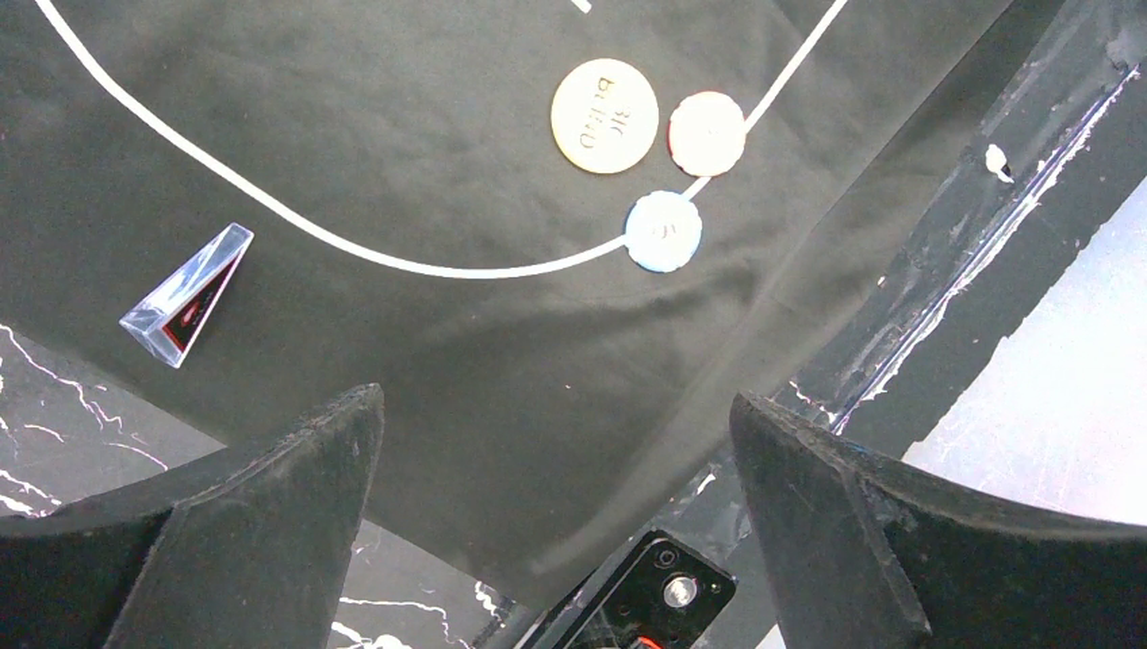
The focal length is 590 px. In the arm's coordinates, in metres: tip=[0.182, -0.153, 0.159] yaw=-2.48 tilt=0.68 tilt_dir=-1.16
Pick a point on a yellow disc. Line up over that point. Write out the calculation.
Yellow disc: at (603, 115)
Going straight down, the gripper lands at: (499, 302)
Offset right in the picture ≈ 0.050 m
Offset up in the picture ≈ 0.088 m
Picture right, in the arm's axes = (cos(yaw), sin(yaw)) = (cos(-2.48), sin(-2.48)) = (-0.789, -0.614)
Picture up, in the arm's axes = (-sin(yaw), cos(yaw)) = (0.614, -0.789)
Move = offset right × picture right + offset up × picture up = 0.050 × (-0.789, -0.614) + 0.088 × (0.614, -0.789) = (0.015, -0.100) m
Goal = tip + move = (0.182, -0.153) + (0.015, -0.100) = (0.197, -0.253) m
Distance to move = √(0.015² + (-0.100)²) = 0.101 m
Lined up before moving (within 0.02 m)? 0.101 ≥ 0.02, so no
